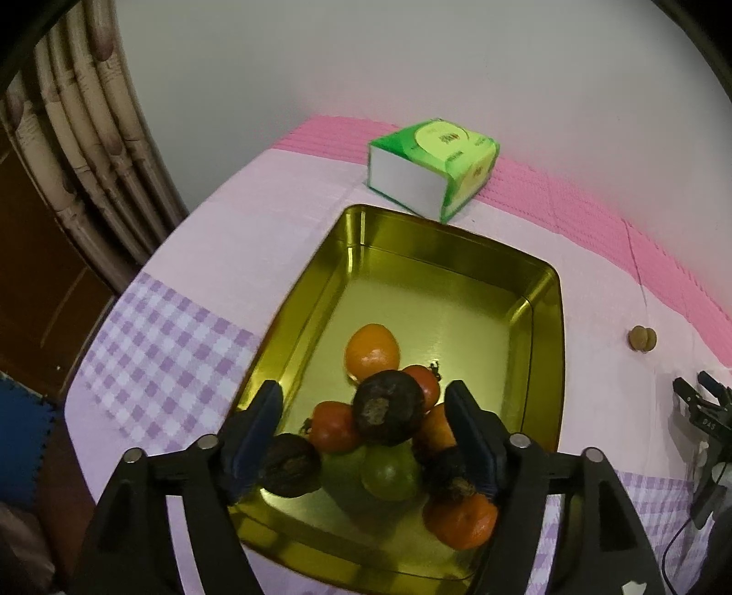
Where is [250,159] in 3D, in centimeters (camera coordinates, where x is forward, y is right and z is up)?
(58.5, -28.3, 37.5)

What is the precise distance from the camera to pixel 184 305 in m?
0.218

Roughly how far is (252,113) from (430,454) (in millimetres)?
662

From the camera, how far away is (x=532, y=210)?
0.294 meters

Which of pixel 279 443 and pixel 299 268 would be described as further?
pixel 299 268

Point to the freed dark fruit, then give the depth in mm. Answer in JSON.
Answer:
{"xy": [389, 412], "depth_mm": 132}

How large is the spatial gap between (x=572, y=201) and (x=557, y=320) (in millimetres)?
286

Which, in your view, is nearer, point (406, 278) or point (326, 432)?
point (326, 432)

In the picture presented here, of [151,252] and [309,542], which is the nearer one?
[309,542]

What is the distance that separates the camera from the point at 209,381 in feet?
0.607

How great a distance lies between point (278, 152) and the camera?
0.350m

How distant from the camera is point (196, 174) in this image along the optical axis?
2.288 ft

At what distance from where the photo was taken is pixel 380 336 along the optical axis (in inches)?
6.83

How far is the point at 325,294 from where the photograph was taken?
22.1 centimetres

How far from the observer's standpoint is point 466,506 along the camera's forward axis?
0.403 ft

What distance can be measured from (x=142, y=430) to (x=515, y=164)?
0.560 metres

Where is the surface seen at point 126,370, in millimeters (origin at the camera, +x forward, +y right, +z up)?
(183, -216, -54)

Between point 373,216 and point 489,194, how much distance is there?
7.43 inches
